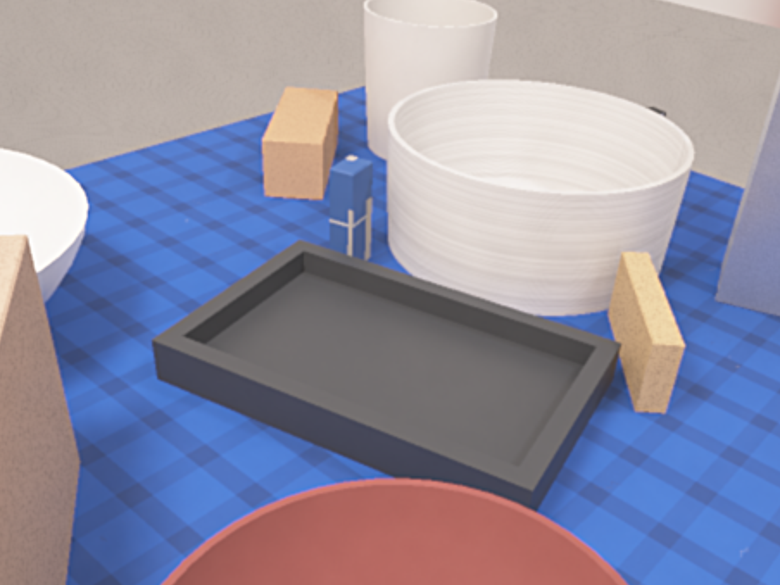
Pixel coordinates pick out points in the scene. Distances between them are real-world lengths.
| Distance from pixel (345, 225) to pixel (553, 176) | 6.7 inches |
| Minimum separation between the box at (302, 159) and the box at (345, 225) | 2.6 inches |
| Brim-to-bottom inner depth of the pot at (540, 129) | 2.4 inches |
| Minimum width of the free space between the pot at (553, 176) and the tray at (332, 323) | 0.9 inches |
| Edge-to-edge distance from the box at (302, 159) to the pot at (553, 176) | 1.8 inches |
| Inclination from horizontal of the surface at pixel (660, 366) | 90° |
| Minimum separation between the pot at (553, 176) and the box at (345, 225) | 0.5 inches |
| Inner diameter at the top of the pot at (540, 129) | 6.1 inches |
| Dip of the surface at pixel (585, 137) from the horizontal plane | 88° |
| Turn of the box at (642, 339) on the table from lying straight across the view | 87° |
